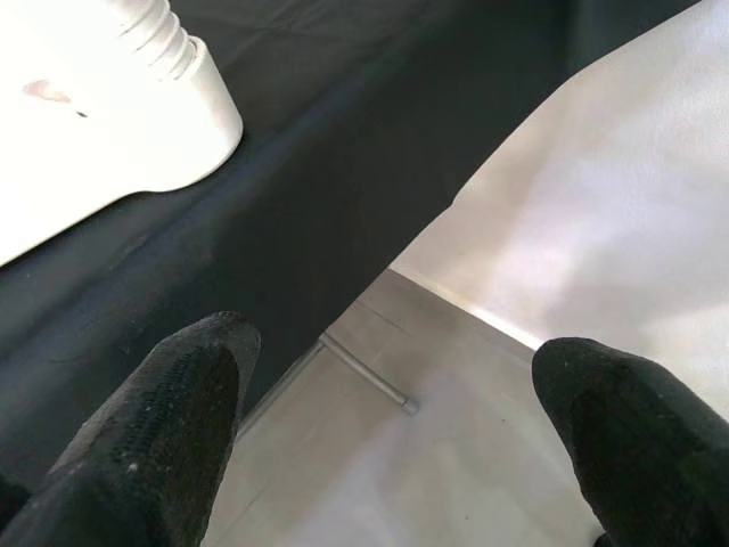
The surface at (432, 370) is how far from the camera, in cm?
Approximately 85.6 centimetres.
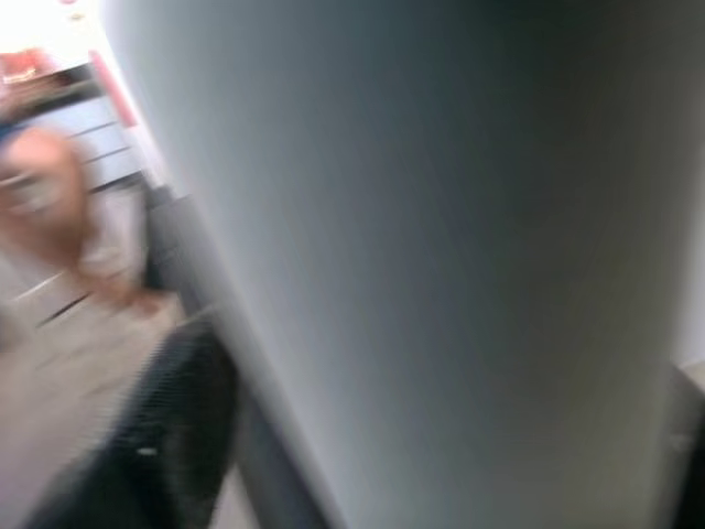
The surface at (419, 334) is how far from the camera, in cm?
Approximately 5.4 centimetres.
